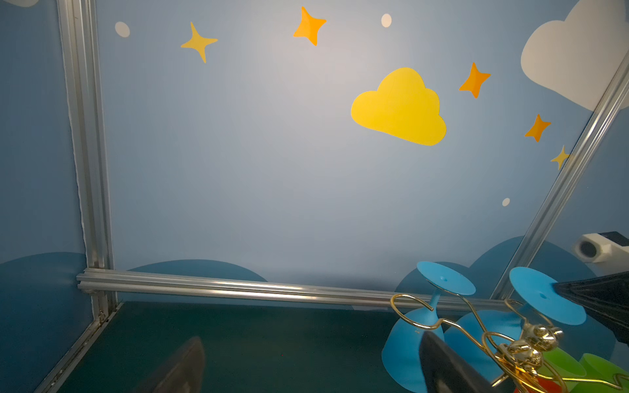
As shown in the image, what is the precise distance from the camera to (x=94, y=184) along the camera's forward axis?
42.0 cm

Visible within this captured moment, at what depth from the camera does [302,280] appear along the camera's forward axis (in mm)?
613

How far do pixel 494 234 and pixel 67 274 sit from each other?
3.534ft

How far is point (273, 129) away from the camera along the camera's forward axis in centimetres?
45.8

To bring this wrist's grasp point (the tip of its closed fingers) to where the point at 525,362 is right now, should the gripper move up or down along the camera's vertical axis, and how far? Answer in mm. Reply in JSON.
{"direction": "down", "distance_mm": 72}

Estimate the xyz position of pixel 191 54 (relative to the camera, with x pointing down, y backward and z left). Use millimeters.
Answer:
(-272, -392, 210)

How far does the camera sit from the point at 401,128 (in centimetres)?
51.5

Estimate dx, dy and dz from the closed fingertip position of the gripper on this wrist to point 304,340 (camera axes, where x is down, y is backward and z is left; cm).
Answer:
(22.4, -44.1, 1.2)

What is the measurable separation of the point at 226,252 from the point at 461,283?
18.60 inches

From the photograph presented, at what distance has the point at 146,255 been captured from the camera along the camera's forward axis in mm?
499

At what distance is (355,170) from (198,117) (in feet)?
1.142

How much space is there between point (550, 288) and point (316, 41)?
0.506m

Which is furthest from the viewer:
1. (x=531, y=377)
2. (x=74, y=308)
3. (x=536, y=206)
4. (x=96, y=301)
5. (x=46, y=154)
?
(x=536, y=206)

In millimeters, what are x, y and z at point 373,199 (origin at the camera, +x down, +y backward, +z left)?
(-44, -567, -163)

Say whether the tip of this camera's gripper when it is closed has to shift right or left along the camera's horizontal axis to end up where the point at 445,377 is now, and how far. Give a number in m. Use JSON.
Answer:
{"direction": "right", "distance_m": 0.046}

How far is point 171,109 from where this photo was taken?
0.414 meters

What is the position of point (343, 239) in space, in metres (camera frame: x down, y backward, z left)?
(0.055, -0.593, -0.091)

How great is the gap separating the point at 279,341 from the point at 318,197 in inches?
12.80

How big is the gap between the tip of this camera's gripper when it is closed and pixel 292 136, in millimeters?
435

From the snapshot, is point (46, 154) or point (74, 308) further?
point (74, 308)

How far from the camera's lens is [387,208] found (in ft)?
1.923

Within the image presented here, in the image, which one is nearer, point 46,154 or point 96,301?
point 46,154

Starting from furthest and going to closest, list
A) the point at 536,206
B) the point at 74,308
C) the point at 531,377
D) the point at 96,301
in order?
the point at 536,206 → the point at 96,301 → the point at 74,308 → the point at 531,377

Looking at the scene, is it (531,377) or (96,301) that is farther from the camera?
(96,301)

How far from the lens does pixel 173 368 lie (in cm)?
7.5

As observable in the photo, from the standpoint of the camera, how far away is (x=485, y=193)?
0.636 m

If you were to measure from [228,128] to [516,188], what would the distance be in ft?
2.638
